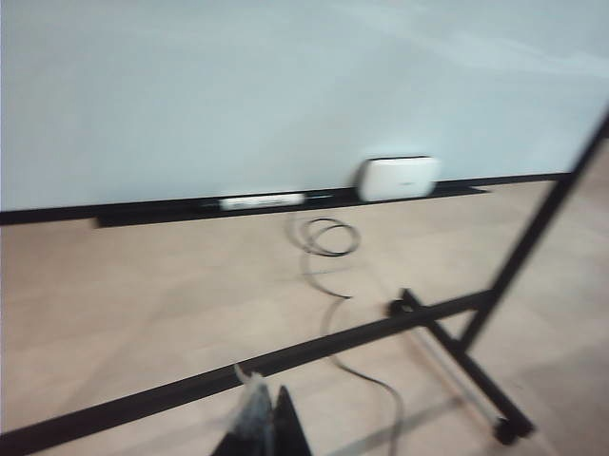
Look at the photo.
fingertips to the whiteboard @ 138,100, forward component along the gripper's axis only?

36.1 centimeters

Is it a move to the right to line the TCP up with the whiteboard @ 138,100?

No

